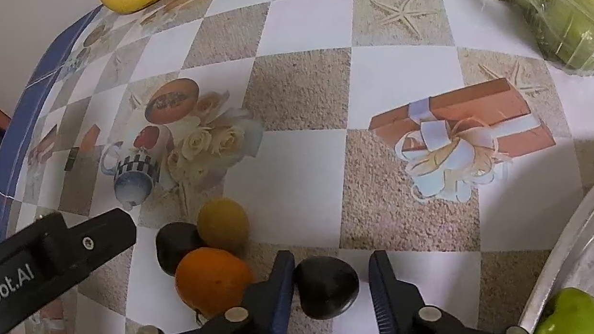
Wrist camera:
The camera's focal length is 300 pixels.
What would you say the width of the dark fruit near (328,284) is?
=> ~24 millimetres
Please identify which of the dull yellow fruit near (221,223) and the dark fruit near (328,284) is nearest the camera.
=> the dark fruit
